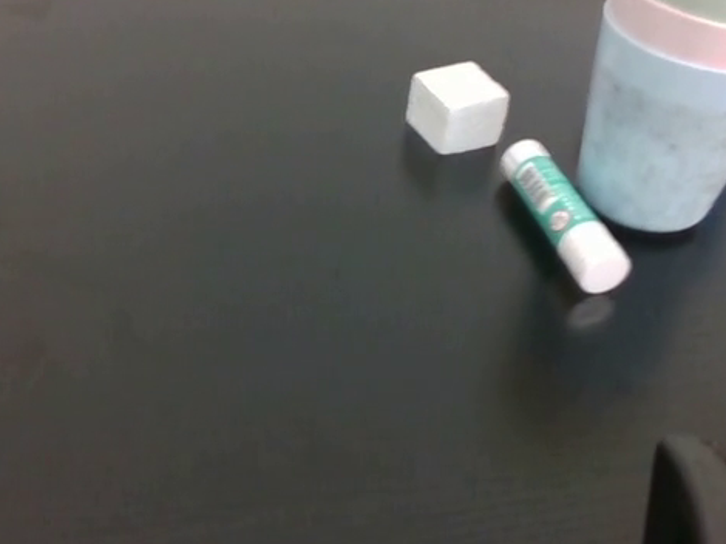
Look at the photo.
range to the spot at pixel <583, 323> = 381 mm
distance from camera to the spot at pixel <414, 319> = 373 mm
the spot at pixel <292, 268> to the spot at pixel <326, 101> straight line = 144 mm
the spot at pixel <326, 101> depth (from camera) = 502 mm
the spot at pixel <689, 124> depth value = 385 mm
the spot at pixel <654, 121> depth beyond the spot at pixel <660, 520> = 280 mm
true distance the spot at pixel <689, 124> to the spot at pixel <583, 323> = 93 mm
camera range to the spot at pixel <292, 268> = 390 mm
